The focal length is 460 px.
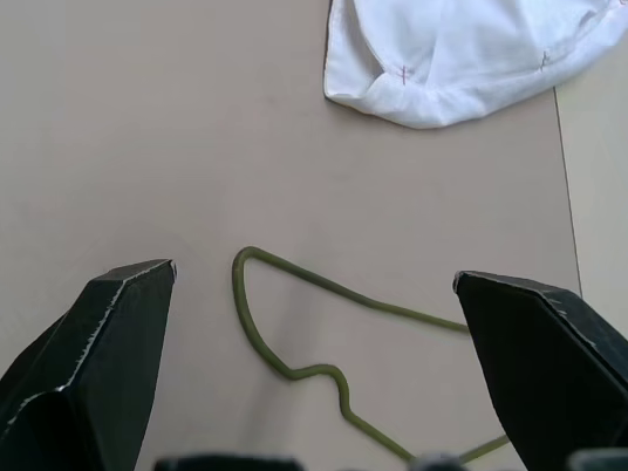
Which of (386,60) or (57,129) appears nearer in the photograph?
(57,129)

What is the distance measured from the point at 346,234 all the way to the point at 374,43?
96 mm

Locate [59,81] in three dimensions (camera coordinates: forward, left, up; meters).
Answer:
(0.154, 0.087, 0.053)

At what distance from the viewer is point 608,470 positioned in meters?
0.051

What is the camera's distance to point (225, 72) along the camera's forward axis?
19.2cm

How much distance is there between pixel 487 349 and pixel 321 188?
13.4 cm

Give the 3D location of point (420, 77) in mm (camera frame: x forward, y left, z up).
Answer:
(248, -55, 82)

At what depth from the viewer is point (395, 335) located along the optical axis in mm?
227

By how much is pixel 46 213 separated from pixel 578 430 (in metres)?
0.154

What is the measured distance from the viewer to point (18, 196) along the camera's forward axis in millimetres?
144

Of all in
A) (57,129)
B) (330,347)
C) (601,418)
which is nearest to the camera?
(601,418)

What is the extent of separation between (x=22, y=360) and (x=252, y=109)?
0.156m

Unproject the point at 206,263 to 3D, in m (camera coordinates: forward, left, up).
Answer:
(0.178, 0.042, -0.011)

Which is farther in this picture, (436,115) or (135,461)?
(436,115)

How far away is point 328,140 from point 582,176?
0.755 feet

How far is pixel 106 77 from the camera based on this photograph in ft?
0.536

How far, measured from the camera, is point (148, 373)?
8.0 cm

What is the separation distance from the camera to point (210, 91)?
0.614ft

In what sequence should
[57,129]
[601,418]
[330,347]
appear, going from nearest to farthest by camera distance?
[601,418], [57,129], [330,347]

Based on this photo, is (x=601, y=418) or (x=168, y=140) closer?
(x=601, y=418)

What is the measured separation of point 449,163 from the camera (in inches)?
10.41

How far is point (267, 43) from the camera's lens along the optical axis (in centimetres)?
20.5

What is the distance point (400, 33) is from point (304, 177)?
0.096 m
